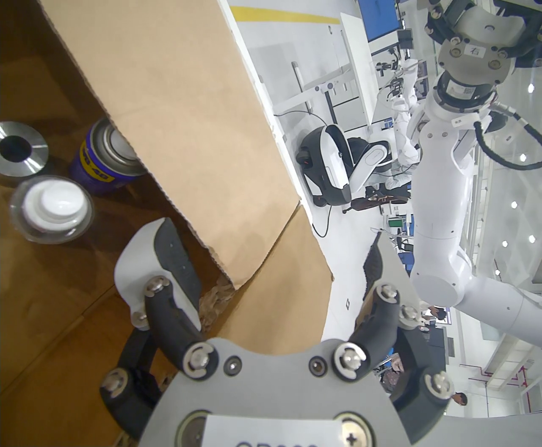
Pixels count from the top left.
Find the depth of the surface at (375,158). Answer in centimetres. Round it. 157 centimetres
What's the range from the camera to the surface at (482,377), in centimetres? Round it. 412 centimetres
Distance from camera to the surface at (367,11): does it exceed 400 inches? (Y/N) N
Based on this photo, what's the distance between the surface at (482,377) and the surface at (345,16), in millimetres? 7192 millimetres
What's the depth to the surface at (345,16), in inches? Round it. 40 inches
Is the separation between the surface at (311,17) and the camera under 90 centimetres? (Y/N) N
